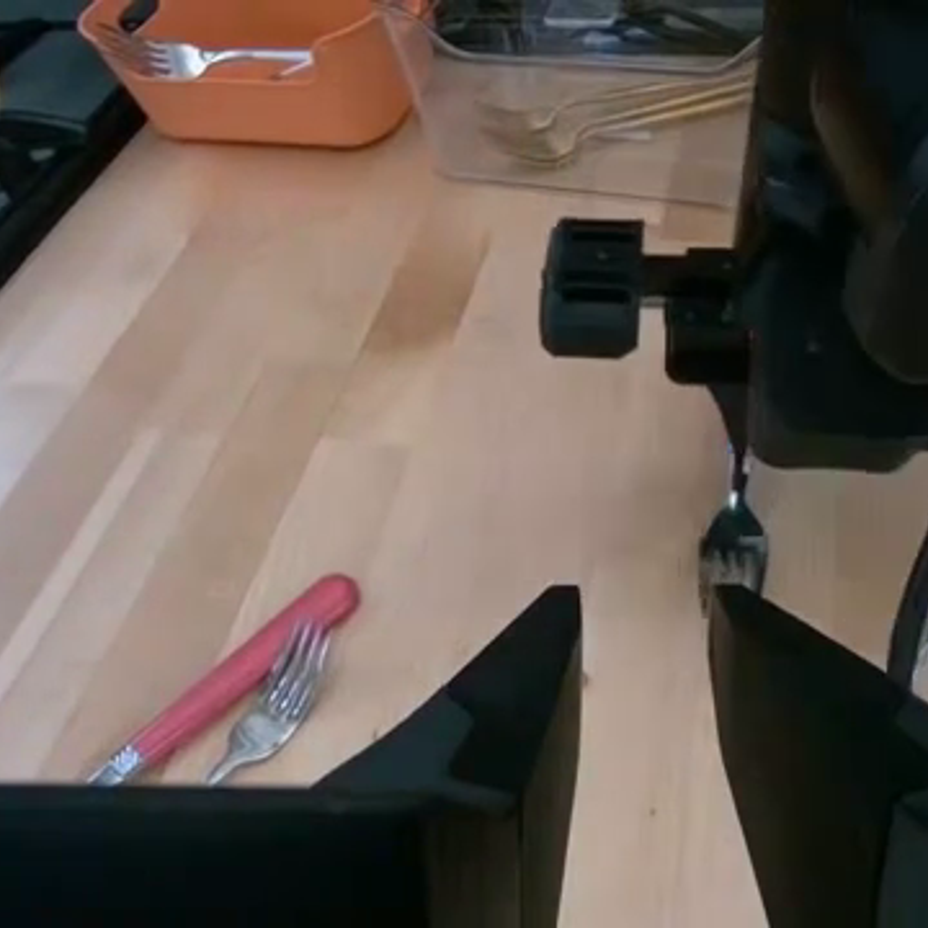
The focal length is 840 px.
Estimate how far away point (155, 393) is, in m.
0.423
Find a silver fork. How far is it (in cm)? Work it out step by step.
Pixel: (266, 723)
Opposite edges: (239, 767), (326, 633)
Size in pixels = sqrt((326 - 239)^2 + (767 - 633)^2) = 160 px
Real size ≈ 5.6 cm
Depth = focal length * real size / size in pixels = 840 * 5.6 / 160 = 29.4 cm
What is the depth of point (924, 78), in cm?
14.4
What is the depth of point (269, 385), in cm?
41.8
